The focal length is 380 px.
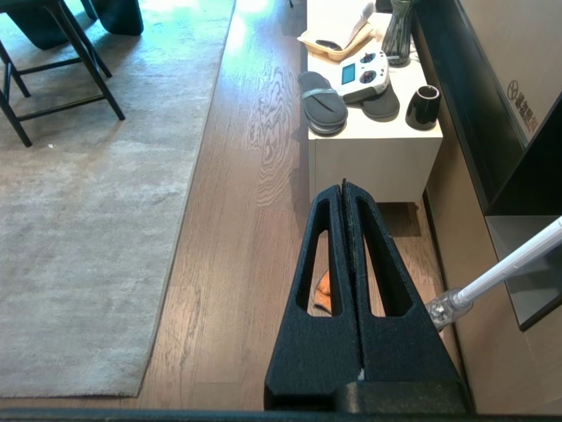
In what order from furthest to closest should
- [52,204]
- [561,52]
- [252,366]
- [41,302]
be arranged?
[52,204] → [41,302] → [252,366] → [561,52]

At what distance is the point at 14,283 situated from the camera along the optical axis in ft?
4.26

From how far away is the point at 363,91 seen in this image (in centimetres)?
108.2

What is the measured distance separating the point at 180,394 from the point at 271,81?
145.4 centimetres

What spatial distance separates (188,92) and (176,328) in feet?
3.86

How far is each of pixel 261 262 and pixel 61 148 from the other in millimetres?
1059

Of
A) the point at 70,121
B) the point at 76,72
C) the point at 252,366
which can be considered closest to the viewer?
the point at 252,366

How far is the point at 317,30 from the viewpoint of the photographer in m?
1.29

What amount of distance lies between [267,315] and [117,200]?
2.484ft

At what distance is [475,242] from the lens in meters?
0.95

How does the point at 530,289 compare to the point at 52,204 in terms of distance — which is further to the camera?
the point at 52,204

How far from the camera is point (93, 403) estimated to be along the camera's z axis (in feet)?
3.55

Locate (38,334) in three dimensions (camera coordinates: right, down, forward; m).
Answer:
(-0.739, 0.377, 1.188)

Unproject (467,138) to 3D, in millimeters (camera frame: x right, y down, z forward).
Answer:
(517, -204, 1006)

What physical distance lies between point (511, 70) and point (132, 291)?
4.061ft

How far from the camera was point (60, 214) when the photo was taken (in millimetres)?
1459

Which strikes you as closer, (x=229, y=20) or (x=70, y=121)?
(x=70, y=121)

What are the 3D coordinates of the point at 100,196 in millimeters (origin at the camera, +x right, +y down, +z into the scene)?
(-701, -56, 1502)

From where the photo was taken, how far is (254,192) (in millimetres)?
1473

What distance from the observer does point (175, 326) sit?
1.18 m

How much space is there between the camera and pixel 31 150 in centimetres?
167.8

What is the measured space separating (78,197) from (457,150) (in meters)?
1.39

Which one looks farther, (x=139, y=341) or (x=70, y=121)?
(x=70, y=121)
